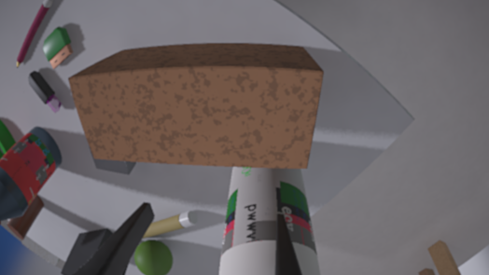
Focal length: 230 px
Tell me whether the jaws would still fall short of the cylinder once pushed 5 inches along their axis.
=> No
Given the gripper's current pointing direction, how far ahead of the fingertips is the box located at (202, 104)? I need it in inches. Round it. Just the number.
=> 1
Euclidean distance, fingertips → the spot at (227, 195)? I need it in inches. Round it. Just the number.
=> 5
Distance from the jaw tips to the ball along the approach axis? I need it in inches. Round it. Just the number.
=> 3
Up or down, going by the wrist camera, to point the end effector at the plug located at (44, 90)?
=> up
